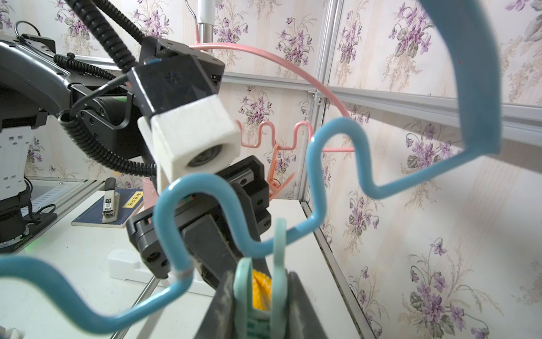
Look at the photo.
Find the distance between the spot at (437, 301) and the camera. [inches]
13.4 inches

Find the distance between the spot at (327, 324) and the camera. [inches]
16.7 inches

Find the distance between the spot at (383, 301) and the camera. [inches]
17.1 inches

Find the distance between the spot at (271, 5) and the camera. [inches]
25.8 inches

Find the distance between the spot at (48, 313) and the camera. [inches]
14.2 inches

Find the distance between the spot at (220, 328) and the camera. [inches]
2.6 inches

